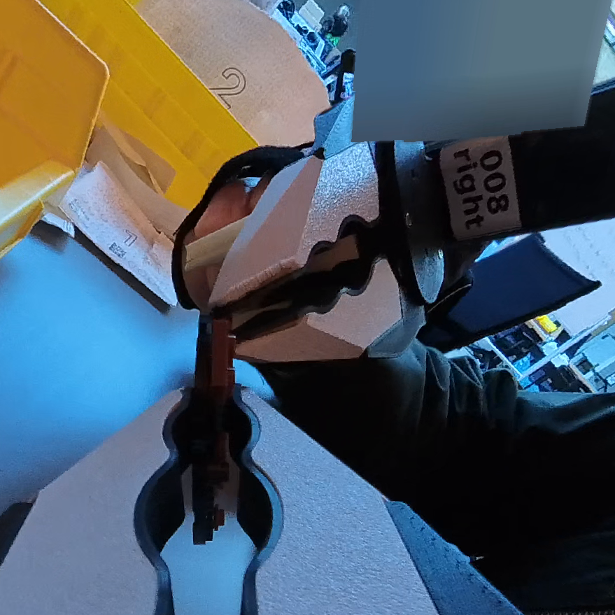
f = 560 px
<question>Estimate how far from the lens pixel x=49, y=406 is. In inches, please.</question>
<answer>10 in</answer>
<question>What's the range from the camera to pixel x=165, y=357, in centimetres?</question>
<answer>36 cm</answer>
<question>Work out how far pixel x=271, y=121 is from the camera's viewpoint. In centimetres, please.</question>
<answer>66 cm</answer>
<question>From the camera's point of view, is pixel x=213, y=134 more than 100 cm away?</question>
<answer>no</answer>
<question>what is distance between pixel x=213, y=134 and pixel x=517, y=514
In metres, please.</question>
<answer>0.39 m</answer>
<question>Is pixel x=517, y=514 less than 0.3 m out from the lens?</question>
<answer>no</answer>
